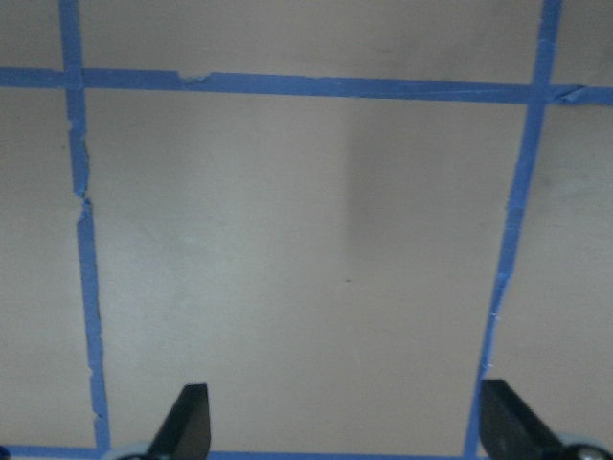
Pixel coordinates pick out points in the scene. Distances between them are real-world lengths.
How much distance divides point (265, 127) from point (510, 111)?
0.135 meters

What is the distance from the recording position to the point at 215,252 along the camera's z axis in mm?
270

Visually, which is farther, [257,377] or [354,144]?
[257,377]

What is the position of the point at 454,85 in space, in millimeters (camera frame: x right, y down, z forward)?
(79, -79, 240)

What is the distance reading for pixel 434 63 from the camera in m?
0.237

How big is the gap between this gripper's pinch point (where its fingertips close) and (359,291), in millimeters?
120

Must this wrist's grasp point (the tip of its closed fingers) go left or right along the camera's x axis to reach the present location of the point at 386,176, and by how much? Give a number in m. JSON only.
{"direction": "right", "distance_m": 0.033}

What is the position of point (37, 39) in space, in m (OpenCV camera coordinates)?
(-0.143, -0.102, 0.234)

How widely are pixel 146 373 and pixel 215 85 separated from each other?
0.190 metres

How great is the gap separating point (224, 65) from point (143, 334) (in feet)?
0.570

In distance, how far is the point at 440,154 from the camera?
0.824 feet

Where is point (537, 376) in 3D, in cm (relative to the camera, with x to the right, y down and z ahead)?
(15.3, 9.6, 29.4)

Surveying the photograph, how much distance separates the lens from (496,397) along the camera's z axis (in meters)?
0.133

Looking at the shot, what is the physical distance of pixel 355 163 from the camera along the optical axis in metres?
0.253

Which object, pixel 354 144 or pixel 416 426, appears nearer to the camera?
pixel 354 144

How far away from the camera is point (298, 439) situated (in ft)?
1.019

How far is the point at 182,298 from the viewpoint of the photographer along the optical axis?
279mm

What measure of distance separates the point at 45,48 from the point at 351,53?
0.534 feet

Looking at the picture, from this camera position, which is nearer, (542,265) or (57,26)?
(57,26)

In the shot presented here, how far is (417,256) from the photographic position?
0.270 metres

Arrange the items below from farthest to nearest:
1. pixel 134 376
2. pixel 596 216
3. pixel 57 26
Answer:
pixel 134 376, pixel 596 216, pixel 57 26

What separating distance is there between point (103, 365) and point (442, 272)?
226 mm

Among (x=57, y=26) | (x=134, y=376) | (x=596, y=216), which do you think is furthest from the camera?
(x=134, y=376)

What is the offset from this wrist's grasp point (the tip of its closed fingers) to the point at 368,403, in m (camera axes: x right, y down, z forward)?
(0.029, 0.059, 0.141)

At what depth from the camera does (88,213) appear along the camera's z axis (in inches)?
10.33

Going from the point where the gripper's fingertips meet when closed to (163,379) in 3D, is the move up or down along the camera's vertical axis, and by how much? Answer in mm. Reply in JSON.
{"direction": "down", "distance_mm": 40}

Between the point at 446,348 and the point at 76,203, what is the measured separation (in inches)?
9.68
